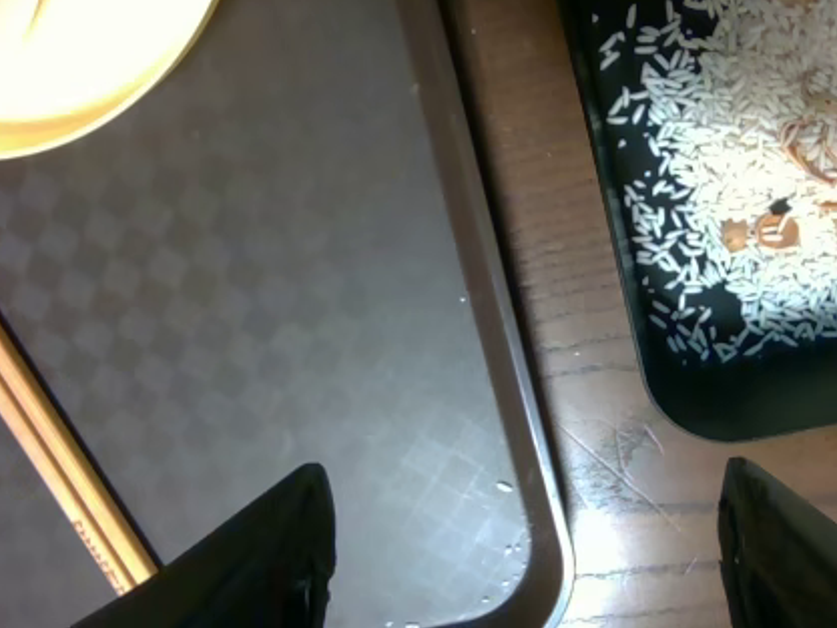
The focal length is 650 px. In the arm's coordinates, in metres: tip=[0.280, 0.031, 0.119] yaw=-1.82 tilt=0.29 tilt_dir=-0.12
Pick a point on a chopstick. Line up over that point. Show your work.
Chopstick: pixel (9, 382)
Going straight down, the gripper lands at: (531, 327)
Gap right in the picture: about -0.188 m
Gap up in the picture: about -0.022 m
Picture right, in the arm's axes = (cos(yaw), sin(yaw)) = (cos(-1.82), sin(-1.82)) = (-0.247, -0.969)
Picture up, in the arm's axes = (-sin(yaw), cos(yaw)) = (0.969, -0.247)
Move = gap right * picture right + gap up * picture up = -0.188 * (-0.247, -0.969) + (-0.022) * (0.969, -0.247) = (0.025, 0.188) m
Goal = tip + move = (0.280, 0.031) + (0.025, 0.188) = (0.305, 0.219) m
Length of the move = sqrt(0.025^2 + 0.188^2) = 0.190 m
Lined up already (within 0.02 m)? 0.190 >= 0.02, so no
